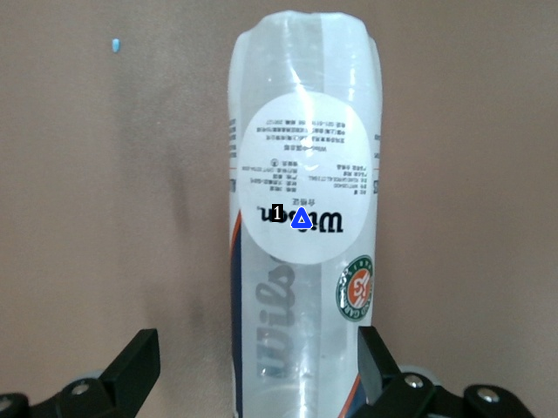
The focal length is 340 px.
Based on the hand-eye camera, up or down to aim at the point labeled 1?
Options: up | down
up
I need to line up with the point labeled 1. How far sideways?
Right by 1.9 centimetres.
